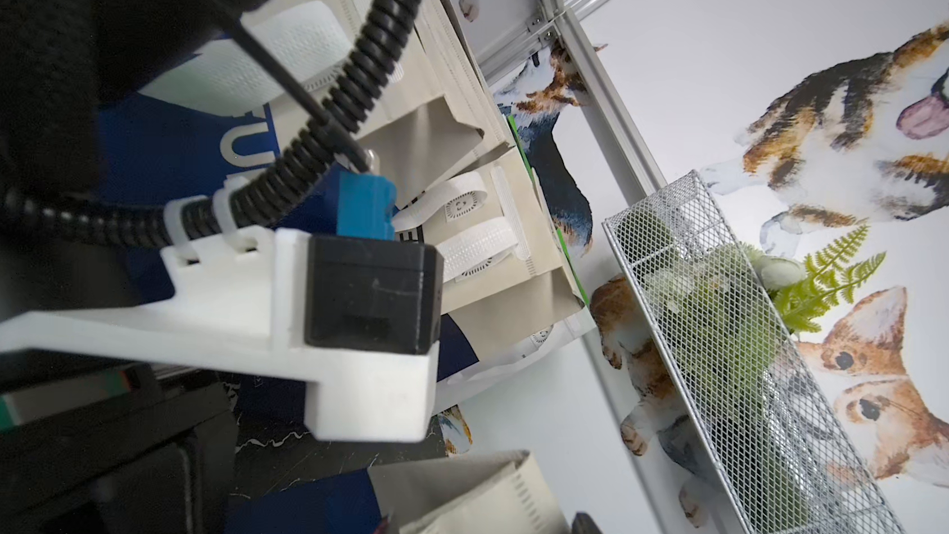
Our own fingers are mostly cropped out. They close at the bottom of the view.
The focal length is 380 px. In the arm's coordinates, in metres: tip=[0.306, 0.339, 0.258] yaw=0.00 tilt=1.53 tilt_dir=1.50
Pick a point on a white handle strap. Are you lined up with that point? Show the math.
White handle strap: pixel (468, 182)
Where the gripper would land if lowered vertically: (490, 532)
Gap right in the picture ≈ -0.034 m
Gap up in the picture ≈ 0.230 m
Picture right, in the arm's axes = (cos(yaw), sin(yaw)) = (cos(0.00), sin(0.00)) = (1.000, 0.000)
Picture up, in the arm's axes = (-sin(yaw), cos(yaw)) = (0.000, 1.000)
Move = gap right · picture right + gap up · picture up = -0.034 · (1.000, 0.000) + 0.230 · (0.000, 1.000) = (-0.034, 0.230) m
Goal = tip + move = (0.306, 0.339) + (-0.034, 0.230) = (0.272, 0.569) m
Length of the move = √((-0.034)² + 0.230²) = 0.232 m
Lined up (within 0.02 m)? 0.232 ≥ 0.02, so no
